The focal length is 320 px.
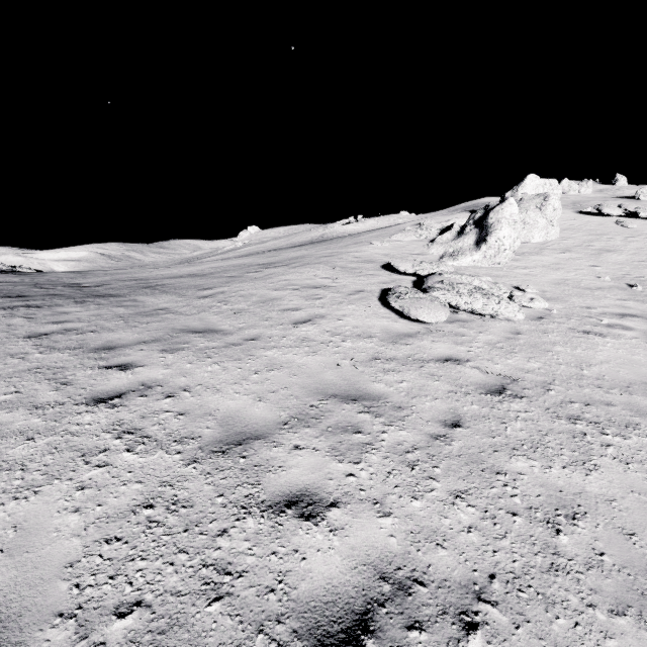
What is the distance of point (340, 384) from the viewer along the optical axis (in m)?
5.11

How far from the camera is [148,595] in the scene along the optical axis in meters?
2.34

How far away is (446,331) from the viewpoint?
7242 millimetres

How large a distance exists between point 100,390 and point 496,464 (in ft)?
17.7

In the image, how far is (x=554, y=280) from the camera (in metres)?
11.4

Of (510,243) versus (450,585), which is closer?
(450,585)

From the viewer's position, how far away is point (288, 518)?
9.64ft

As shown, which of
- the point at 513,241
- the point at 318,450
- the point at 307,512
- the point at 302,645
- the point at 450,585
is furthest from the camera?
the point at 513,241

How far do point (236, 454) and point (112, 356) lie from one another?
12.5 ft

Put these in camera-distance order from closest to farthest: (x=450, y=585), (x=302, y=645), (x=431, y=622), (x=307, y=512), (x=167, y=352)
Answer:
(x=302, y=645)
(x=431, y=622)
(x=450, y=585)
(x=307, y=512)
(x=167, y=352)

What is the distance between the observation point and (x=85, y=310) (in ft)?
30.4

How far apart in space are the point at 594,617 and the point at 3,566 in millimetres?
4382

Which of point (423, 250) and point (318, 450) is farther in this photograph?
point (423, 250)

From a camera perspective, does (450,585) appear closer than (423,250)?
Yes

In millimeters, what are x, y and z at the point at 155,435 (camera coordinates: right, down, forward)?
(-2033, 1350, 3908)

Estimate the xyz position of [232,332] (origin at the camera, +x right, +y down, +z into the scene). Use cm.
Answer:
(-204, 19, 721)

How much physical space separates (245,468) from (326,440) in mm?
987

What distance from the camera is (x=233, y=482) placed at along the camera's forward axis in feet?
10.8

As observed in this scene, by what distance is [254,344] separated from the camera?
255 inches

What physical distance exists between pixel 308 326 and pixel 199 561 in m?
5.12

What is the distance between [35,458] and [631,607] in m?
5.51

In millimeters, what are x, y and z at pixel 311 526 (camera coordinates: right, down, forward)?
(-103, 1800, 2873)

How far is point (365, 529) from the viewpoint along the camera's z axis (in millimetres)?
2861
